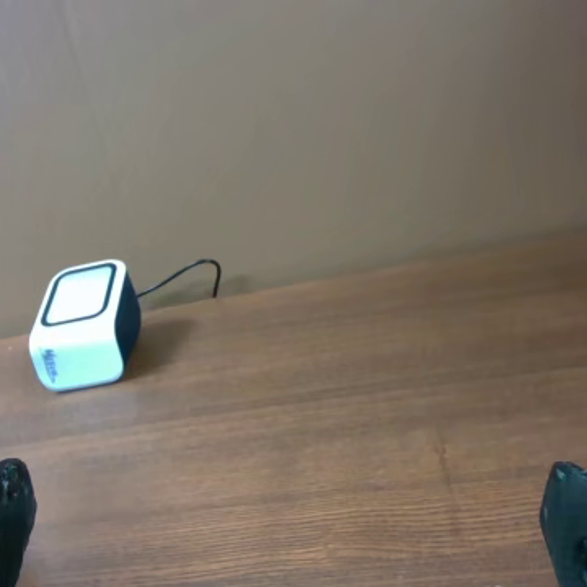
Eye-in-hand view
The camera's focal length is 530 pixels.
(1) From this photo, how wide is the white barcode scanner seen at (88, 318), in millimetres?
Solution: 107
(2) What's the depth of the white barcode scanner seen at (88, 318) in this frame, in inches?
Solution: 20.1
